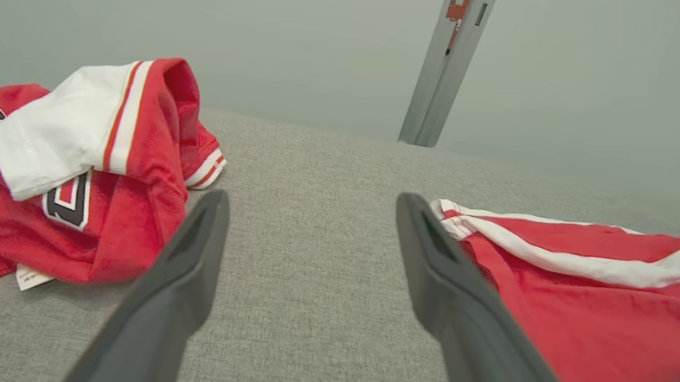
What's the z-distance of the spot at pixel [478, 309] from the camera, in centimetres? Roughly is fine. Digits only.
7
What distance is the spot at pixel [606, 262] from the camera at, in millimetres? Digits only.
296
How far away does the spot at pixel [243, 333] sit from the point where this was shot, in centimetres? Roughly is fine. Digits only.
22
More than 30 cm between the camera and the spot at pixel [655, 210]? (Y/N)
Y.
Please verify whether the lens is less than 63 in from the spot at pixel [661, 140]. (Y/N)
Y.
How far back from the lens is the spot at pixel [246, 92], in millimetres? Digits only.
734
